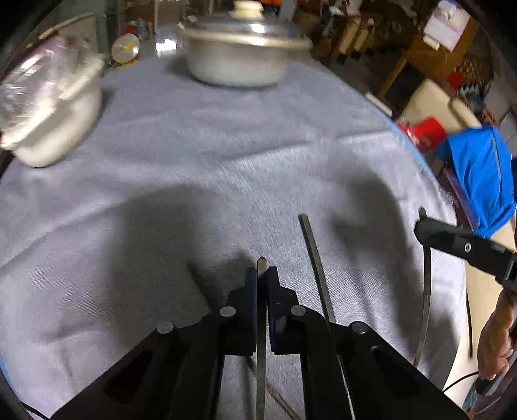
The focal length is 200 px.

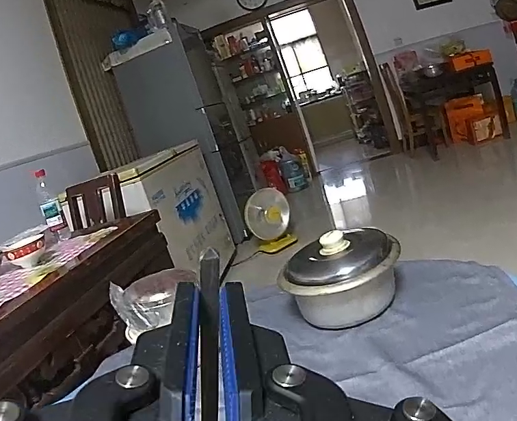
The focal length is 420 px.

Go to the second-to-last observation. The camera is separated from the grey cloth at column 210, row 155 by 0.188 m.
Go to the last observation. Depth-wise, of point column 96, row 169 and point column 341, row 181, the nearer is point column 96, row 169.
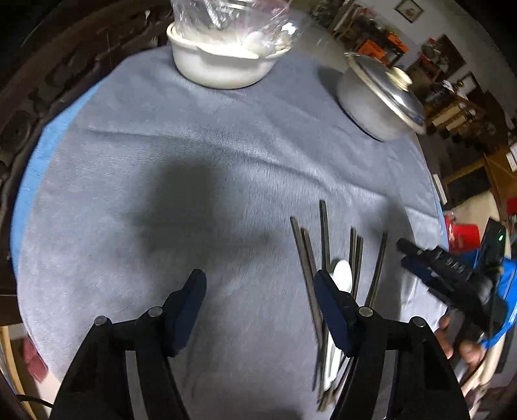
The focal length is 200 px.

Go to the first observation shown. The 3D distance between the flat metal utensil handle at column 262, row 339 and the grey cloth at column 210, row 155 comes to 0.169 m.
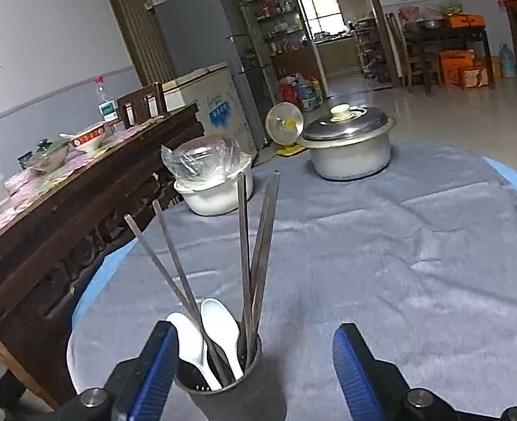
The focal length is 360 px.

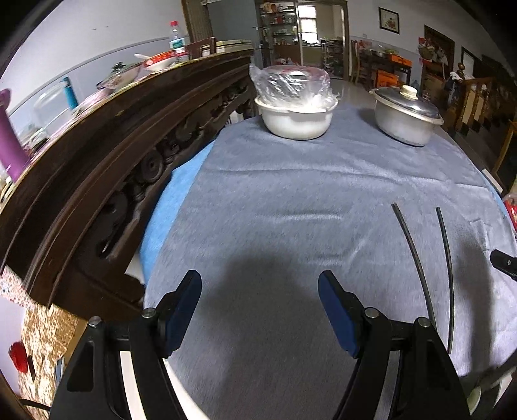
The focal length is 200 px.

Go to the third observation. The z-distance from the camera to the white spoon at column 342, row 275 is 0.204 m.
